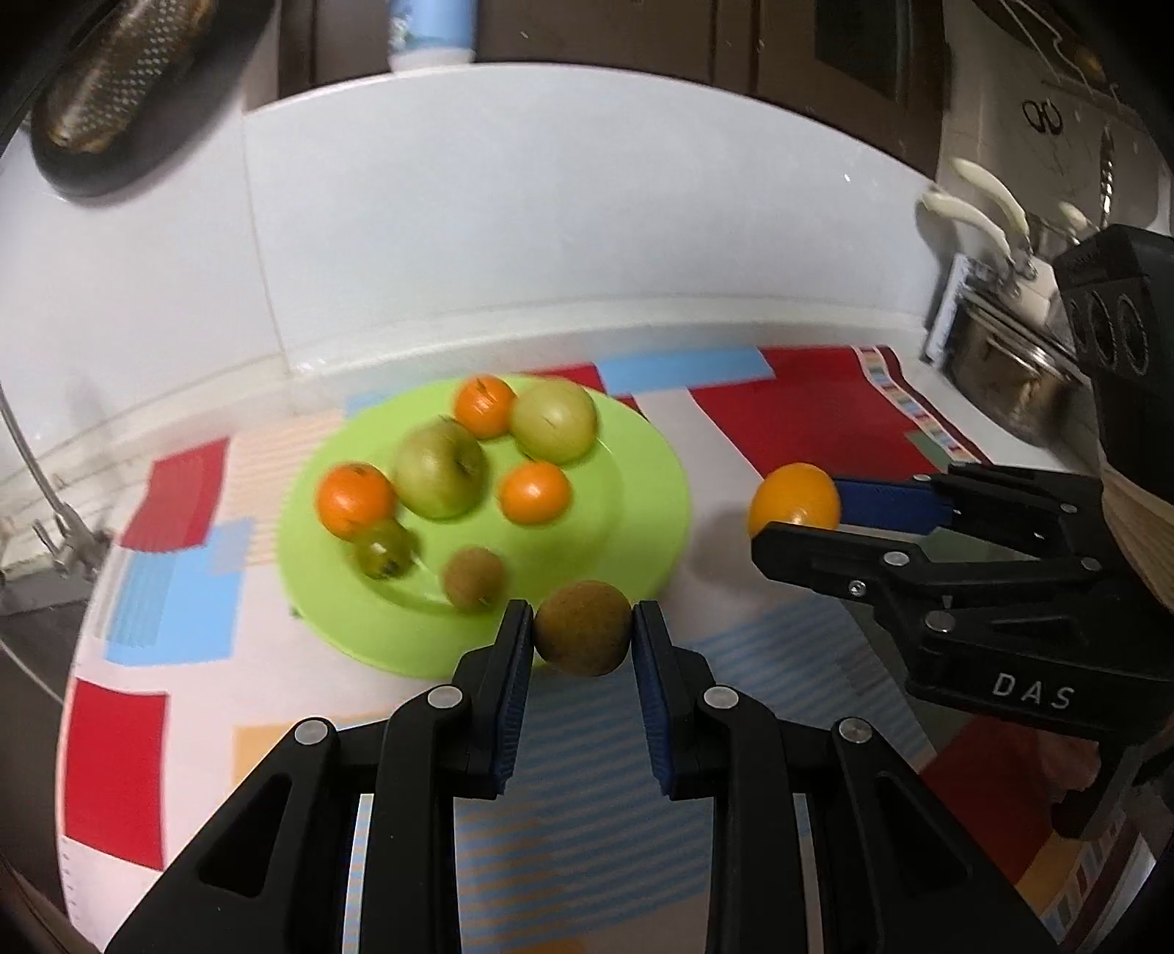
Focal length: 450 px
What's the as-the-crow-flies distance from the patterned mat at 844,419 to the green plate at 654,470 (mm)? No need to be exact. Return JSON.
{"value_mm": 200}

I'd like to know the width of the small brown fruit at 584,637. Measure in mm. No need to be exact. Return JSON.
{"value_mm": 26}

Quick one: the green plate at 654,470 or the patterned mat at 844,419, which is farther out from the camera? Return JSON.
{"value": "patterned mat"}

